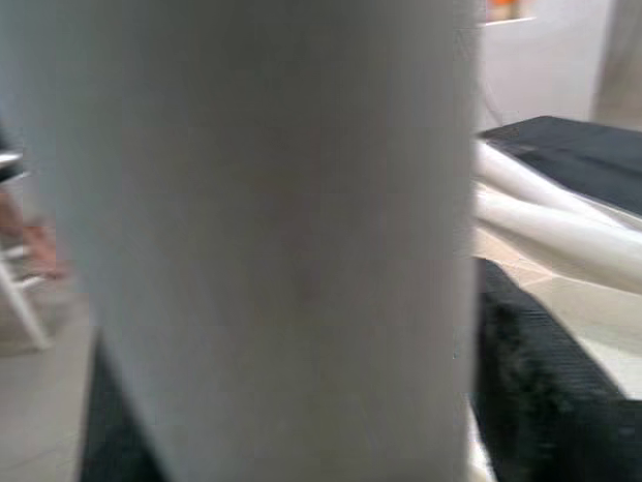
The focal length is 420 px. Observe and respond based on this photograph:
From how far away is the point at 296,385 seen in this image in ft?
0.198

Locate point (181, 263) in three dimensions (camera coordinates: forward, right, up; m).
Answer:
(0.052, -0.018, -0.003)

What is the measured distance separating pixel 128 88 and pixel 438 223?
0.139ft

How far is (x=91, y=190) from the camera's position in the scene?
0.051 m

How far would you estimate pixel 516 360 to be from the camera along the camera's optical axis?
6.4 cm

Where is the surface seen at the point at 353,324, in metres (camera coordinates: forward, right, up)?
(0.058, 0.004, -0.012)

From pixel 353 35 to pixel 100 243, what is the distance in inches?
1.60

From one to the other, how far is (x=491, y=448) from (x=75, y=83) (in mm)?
80

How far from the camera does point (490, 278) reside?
2.96 inches

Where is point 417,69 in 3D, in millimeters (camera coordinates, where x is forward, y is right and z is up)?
(50, 12, 21)

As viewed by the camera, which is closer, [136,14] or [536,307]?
[136,14]

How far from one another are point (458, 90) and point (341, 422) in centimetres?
5.1

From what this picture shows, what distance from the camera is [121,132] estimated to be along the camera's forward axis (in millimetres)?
48

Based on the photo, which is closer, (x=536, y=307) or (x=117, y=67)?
(x=117, y=67)

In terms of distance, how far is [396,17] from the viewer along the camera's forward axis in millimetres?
47

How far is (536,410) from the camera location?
0.060 m

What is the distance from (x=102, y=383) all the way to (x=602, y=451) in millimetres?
72

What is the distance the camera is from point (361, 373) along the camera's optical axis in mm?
61

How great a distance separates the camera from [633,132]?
622mm
